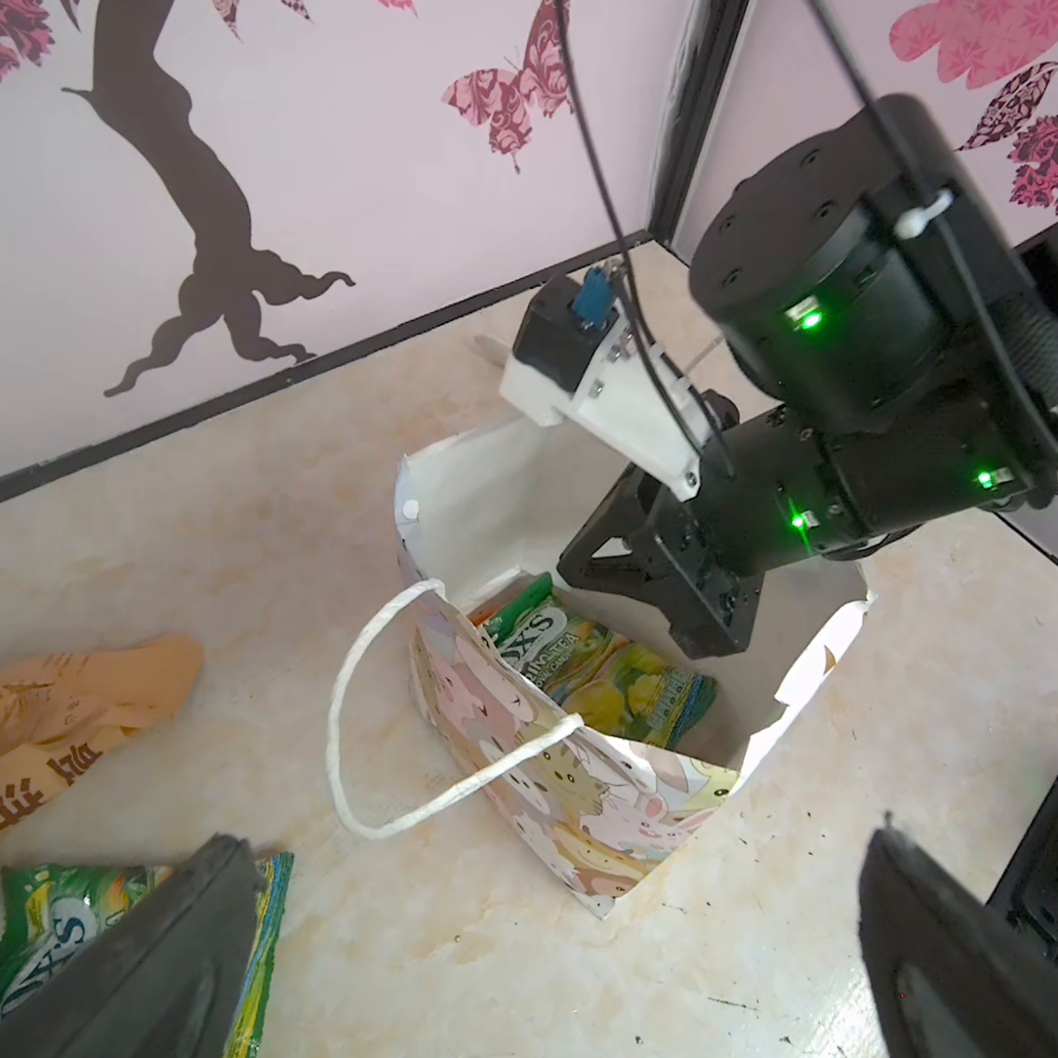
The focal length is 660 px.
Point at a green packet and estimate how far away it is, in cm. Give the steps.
Position in the image: (640, 697)
Endpoints: (502, 608), (691, 727)
Size in the image = √((691 - 502)² + (727 - 608)²) = 223 px
Real size ≈ 16.0 cm
Distance from the camera = focal length · real size / size in the image = 660 · 16.0 / 223 = 47.4 cm
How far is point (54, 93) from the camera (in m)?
0.445
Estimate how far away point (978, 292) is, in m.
0.174
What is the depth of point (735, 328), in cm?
18.9
